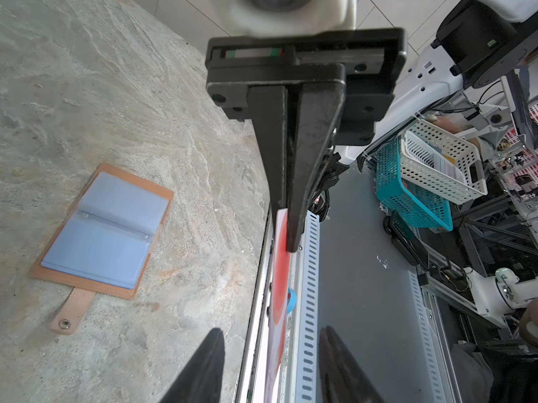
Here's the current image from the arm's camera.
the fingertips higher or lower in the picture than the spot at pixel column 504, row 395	Higher.
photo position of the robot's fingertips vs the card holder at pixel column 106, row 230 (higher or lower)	Lower.
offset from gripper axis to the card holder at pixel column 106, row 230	Left 21.3 centimeters; down 8.5 centimeters.
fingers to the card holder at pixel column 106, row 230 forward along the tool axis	19.6 centimeters.
